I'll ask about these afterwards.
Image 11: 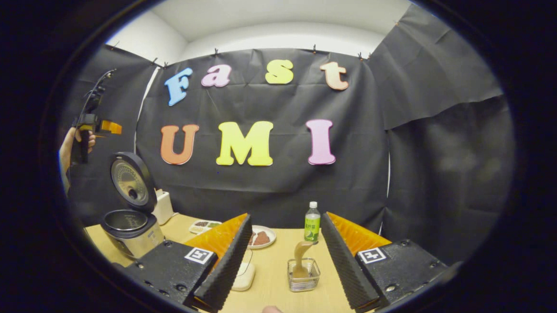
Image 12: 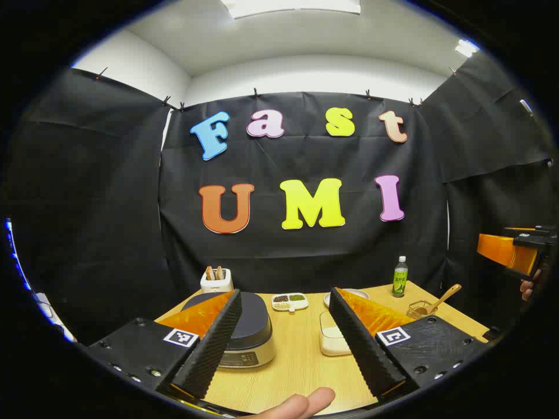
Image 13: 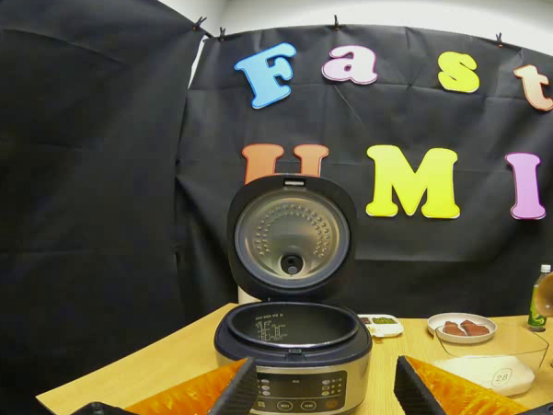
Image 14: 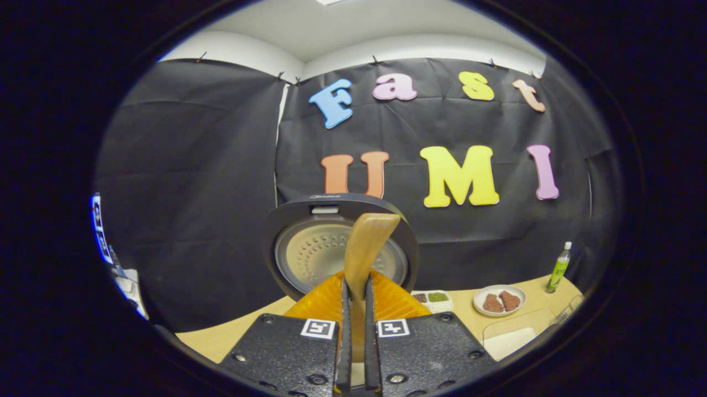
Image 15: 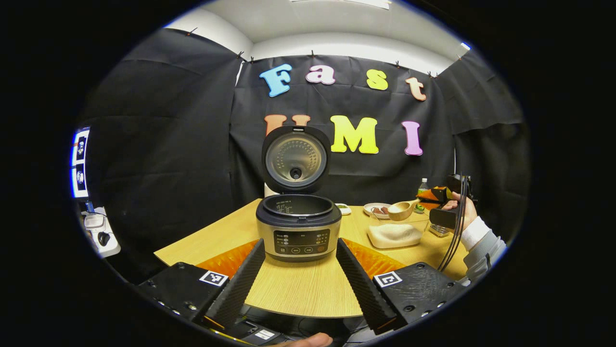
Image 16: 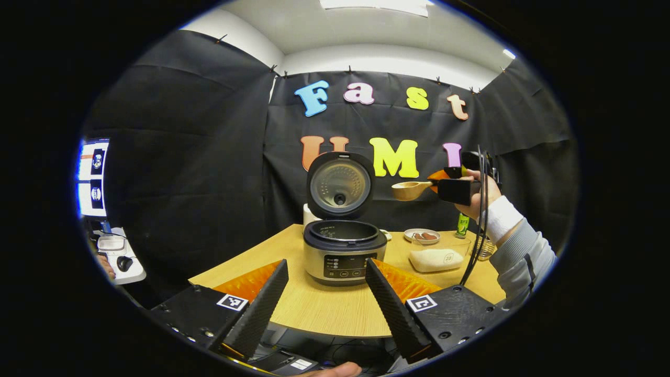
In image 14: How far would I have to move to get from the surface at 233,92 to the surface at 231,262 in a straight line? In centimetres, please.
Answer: 119.2
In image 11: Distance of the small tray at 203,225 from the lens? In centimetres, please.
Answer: 64.6
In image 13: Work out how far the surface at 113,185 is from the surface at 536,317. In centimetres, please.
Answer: 132.1
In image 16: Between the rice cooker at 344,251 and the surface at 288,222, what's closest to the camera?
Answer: rice cooker at 344,251
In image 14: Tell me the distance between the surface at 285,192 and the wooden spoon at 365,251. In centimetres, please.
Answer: 81.3
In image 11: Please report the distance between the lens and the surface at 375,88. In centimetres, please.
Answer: 87.0
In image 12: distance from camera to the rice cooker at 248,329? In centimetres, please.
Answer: 29.0
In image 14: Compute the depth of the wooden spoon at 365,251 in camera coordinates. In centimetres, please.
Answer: 11.5
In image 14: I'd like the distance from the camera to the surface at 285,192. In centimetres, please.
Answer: 84.1
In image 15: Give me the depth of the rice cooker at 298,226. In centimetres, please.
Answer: 29.6
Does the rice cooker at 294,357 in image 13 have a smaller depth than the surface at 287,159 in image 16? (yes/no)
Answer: yes
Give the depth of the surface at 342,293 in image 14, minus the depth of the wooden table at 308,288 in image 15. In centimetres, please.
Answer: -12.3
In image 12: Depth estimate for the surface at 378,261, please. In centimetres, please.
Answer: 87.3
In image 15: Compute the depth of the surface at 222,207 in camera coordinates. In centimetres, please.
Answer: 91.1
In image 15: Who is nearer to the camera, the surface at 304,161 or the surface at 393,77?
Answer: surface at 304,161
